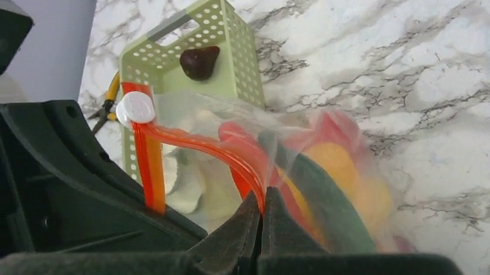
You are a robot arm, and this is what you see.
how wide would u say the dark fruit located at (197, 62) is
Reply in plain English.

I'd estimate 5.2 cm.

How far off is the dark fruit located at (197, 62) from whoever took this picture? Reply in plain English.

It's roughly 50.2 cm from the lens.

